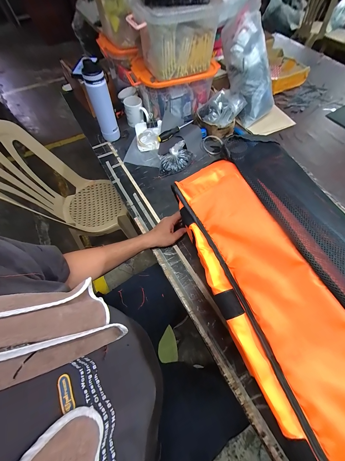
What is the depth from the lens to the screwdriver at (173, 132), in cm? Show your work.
Edges: (159, 142), (193, 119)
Physical size across the view: about 18.4 cm
Apparent size = sqrt((193 - 159)^2 + (142 - 119)^2) = 41 px
Focal length: about 180 px
Distance = focal length * physical size / apparent size = 180 * 18.4 / 41 = 80.8 cm
